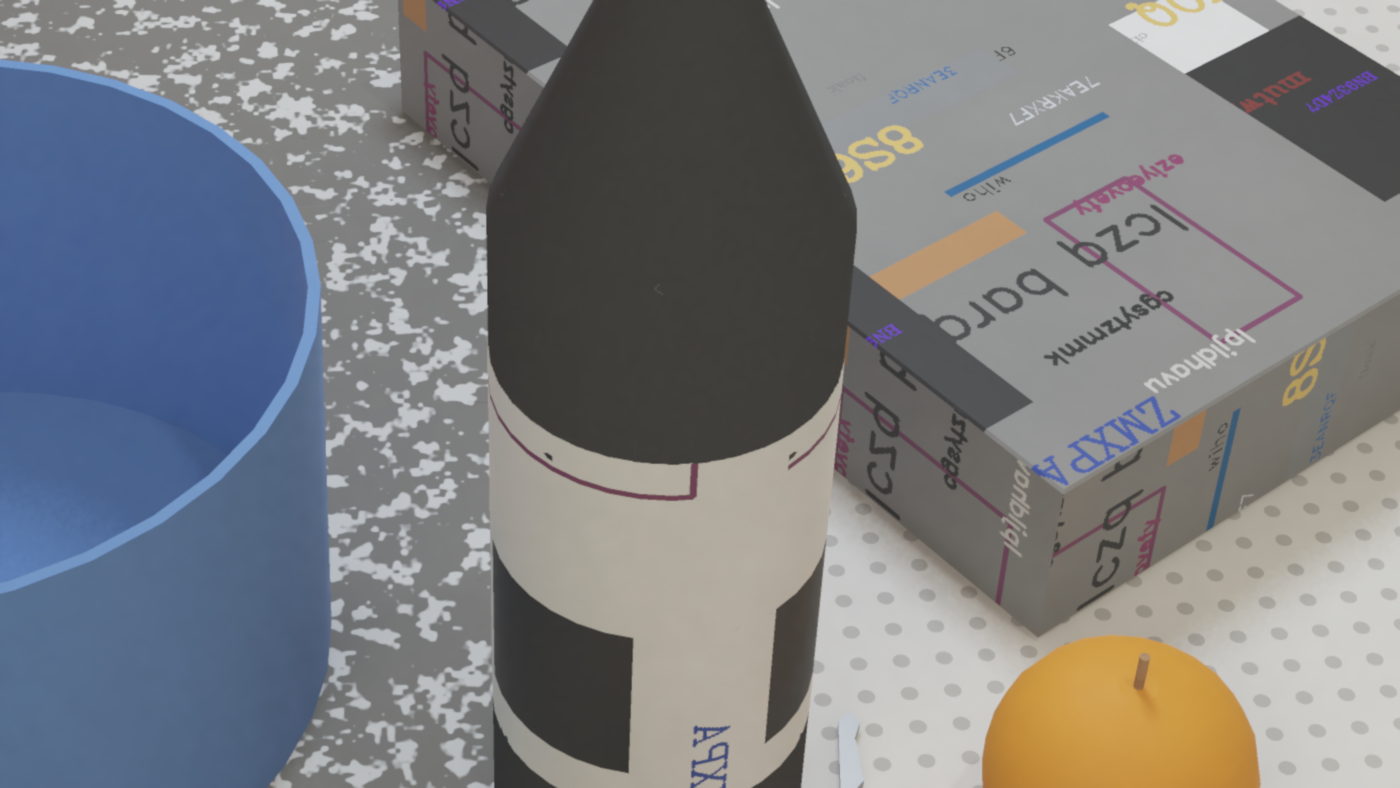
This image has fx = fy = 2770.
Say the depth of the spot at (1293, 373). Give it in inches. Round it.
30 inches
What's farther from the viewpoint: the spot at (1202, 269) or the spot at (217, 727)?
the spot at (1202, 269)
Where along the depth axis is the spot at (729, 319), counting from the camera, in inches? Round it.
21 inches
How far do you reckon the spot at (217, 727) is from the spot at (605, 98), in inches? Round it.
8 inches
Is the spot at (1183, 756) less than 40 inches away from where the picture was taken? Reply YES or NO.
YES
